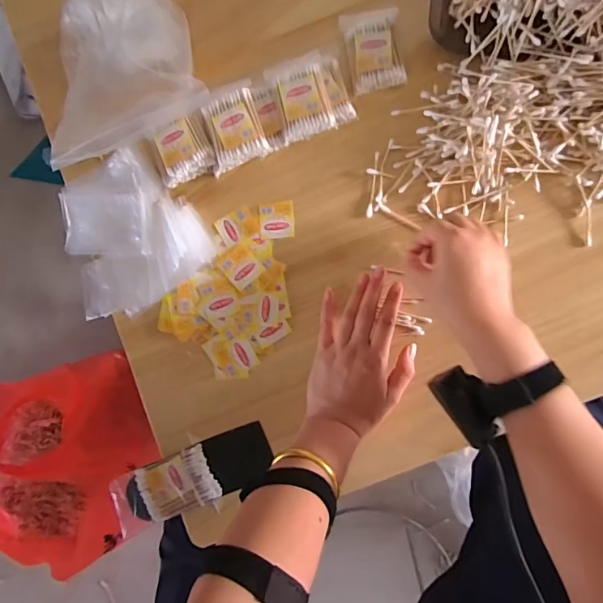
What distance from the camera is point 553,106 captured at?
1.506 ft

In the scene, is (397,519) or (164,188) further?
(397,519)

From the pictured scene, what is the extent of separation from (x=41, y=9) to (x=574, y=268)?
70.2cm

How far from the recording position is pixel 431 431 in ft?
1.549

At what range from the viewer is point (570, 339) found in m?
0.463

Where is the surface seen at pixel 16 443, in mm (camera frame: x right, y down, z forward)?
(-551, 275, 876)

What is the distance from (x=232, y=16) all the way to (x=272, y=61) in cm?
8.2

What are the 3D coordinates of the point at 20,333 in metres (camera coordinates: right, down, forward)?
(-0.713, 0.081, 1.150)

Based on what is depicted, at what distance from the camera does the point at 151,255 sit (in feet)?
1.675

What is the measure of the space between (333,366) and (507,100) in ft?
1.059

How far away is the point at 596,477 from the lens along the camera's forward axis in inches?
12.34

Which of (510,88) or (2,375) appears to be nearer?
(510,88)

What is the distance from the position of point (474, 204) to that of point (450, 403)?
214 millimetres

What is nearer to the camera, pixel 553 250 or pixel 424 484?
pixel 553 250

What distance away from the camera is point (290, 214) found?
0.515 m

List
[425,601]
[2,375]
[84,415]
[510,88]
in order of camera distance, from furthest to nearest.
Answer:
[2,375] > [84,415] > [425,601] > [510,88]

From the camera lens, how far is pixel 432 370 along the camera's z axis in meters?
0.472

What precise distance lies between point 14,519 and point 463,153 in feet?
3.112

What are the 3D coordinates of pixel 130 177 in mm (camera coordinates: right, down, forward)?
(-195, -141, 517)

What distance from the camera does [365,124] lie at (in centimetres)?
50.4

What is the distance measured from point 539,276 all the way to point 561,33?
24.8cm

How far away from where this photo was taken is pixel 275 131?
511 mm

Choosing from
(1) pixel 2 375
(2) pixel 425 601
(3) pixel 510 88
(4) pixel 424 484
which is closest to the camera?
(3) pixel 510 88
